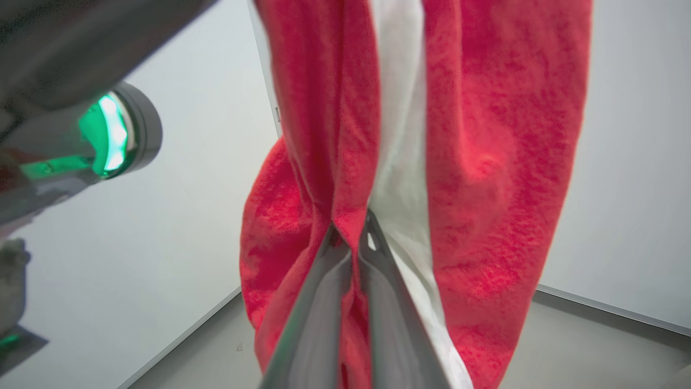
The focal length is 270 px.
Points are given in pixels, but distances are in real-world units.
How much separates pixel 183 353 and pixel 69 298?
30.3 cm

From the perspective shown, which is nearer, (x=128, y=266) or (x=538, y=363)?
(x=128, y=266)

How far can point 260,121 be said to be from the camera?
2.036 feet

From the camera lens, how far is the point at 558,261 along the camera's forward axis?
54.0cm

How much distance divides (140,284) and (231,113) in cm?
37.2

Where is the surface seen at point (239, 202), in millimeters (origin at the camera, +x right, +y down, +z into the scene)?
(-246, 20, 618)

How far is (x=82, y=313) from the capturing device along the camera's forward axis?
41.2cm

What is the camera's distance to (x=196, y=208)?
536 mm

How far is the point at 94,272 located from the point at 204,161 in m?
0.255

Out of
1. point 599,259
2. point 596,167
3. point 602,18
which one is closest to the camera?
point 602,18

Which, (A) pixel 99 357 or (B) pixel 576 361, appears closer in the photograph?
(A) pixel 99 357

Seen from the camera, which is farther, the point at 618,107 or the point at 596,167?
the point at 596,167

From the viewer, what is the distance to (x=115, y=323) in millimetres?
455

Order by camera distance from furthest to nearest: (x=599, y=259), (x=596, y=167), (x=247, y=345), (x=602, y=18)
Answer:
(x=247, y=345) → (x=599, y=259) → (x=596, y=167) → (x=602, y=18)

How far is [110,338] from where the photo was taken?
0.453 m

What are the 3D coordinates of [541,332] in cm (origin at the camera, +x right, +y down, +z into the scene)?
(43.2, 30.4, 56.8)

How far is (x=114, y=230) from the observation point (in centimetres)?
42.8

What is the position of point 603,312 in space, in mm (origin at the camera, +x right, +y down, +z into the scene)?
(600, 272, 586)

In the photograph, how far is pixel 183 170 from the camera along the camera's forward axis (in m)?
0.501

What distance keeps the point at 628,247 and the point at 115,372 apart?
972 mm

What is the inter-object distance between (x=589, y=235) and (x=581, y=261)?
63mm

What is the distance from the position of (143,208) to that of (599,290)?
0.890 meters

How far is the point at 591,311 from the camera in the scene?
59.4 centimetres
